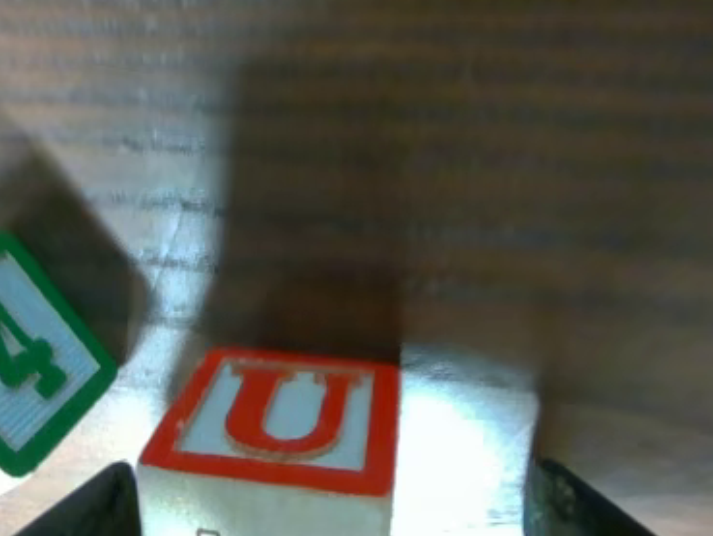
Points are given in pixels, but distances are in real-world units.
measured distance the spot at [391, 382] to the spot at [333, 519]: 0.9 in.
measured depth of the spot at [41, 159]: 3.5 in.
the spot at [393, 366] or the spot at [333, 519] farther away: The spot at [393, 366].
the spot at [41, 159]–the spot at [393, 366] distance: 2.4 in.
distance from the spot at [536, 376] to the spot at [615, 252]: 0.8 in.
